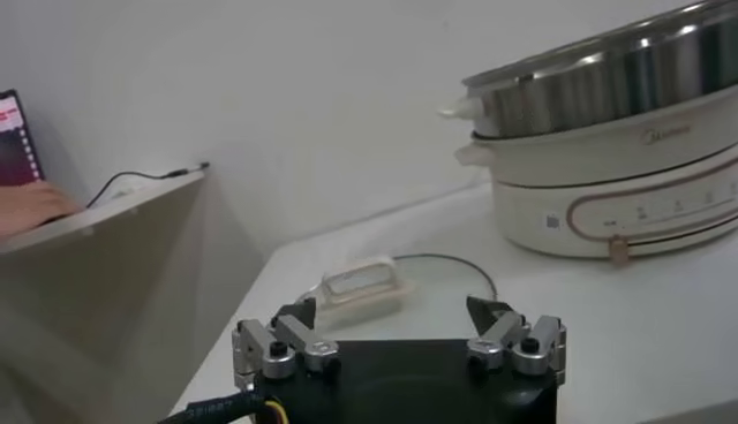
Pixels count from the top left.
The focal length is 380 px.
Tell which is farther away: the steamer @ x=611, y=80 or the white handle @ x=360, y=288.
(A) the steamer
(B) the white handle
B
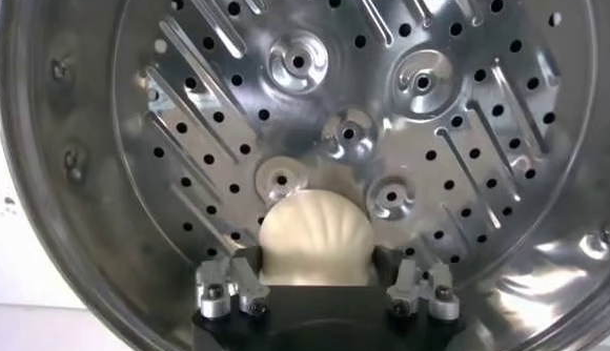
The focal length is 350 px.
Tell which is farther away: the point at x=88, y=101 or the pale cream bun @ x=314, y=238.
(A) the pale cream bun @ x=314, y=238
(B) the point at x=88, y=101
A
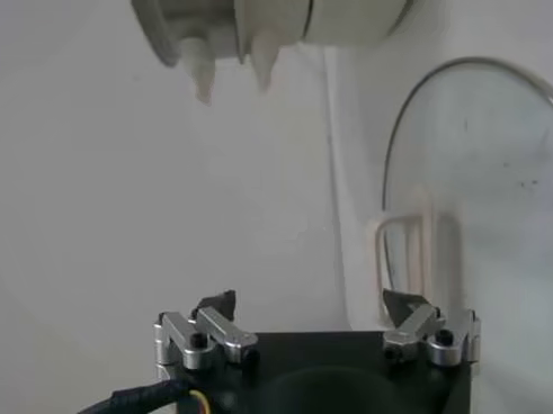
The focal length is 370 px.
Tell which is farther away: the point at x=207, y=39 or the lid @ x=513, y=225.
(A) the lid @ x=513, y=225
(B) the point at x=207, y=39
B
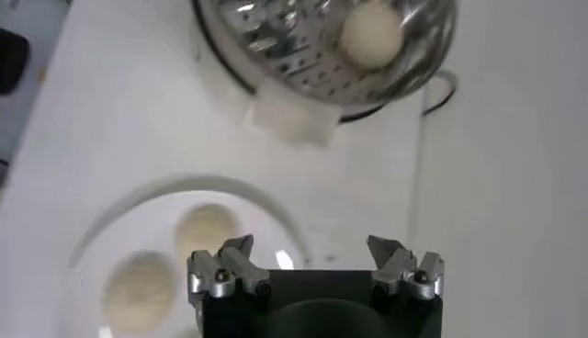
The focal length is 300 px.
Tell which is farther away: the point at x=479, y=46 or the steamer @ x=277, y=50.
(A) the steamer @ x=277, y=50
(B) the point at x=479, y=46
B
